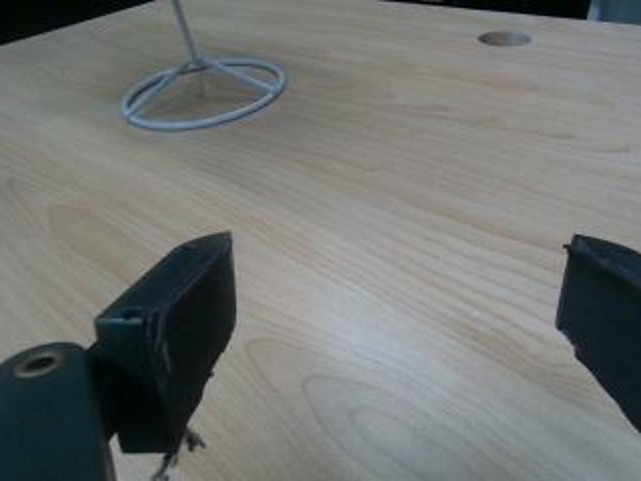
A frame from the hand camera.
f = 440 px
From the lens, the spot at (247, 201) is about 9.9 inches away.
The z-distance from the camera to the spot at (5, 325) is 8.0 inches.
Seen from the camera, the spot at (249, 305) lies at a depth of 7.6 inches.
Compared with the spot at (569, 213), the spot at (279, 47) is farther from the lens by 9.7 inches.
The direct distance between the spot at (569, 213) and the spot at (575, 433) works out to 4.6 inches.
